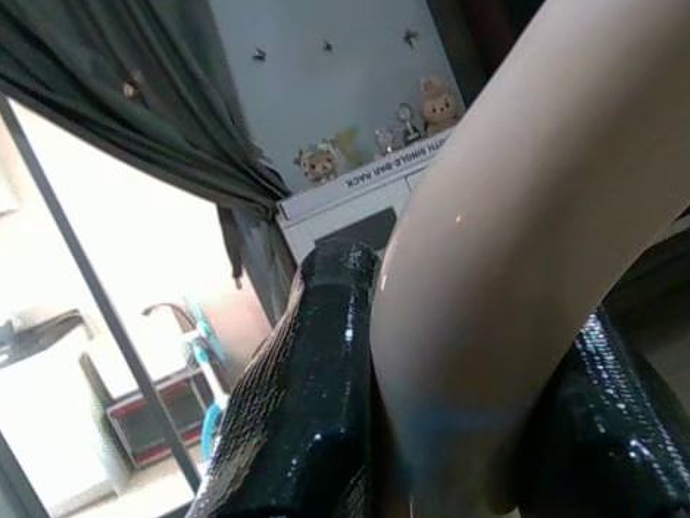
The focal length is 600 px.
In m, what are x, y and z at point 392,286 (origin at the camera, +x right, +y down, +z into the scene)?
(0.005, 0.003, 0.063)

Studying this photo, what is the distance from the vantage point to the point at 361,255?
8.2 centimetres

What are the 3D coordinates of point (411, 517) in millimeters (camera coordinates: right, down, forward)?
(8, 29, 69)

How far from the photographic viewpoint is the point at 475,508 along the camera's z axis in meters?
0.069

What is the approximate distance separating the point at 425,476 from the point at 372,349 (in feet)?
0.049

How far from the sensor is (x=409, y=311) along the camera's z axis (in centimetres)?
6.2

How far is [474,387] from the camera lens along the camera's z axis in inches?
2.41

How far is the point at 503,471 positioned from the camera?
0.067 meters

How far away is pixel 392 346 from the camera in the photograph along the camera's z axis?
63mm

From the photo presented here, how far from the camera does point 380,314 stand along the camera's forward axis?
6.4cm

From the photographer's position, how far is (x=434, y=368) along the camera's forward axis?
2.42 inches

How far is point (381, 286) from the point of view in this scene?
6.5 cm

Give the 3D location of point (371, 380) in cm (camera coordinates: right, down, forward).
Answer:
(0.3, 1.3, 6.4)

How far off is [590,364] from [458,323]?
0.58 inches
